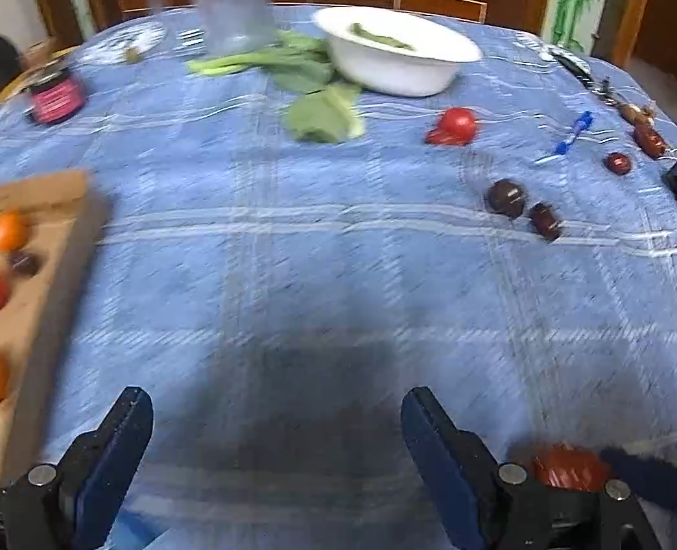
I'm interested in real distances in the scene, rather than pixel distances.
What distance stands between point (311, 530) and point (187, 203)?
0.662 feet

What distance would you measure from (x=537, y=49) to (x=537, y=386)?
0.487m

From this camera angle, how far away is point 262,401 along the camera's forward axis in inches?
6.63

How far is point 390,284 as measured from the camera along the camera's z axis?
20.9cm

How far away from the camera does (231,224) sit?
230 mm

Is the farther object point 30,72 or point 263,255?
point 30,72

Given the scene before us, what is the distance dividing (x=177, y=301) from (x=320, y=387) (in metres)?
0.088

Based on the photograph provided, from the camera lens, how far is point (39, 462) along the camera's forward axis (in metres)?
0.136

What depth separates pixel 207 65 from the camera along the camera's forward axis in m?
0.348

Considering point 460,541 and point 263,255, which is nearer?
point 460,541

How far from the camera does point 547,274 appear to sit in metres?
0.223

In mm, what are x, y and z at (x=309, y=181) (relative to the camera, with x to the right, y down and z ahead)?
(-18, -60, 254)

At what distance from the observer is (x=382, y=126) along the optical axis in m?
0.299

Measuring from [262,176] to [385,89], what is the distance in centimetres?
14.7

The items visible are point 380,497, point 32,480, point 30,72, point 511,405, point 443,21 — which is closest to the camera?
point 32,480

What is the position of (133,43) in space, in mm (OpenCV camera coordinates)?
(-259, -314, 411)

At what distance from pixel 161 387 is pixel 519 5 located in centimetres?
99.1

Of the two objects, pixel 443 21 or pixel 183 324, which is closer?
pixel 183 324

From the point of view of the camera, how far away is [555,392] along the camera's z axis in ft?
0.586

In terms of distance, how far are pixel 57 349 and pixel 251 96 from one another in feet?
0.848

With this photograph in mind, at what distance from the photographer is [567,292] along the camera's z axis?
0.708 feet

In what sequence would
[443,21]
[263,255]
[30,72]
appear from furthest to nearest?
[443,21], [30,72], [263,255]

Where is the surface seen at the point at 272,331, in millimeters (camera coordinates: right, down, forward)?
(-32, 28, 190)
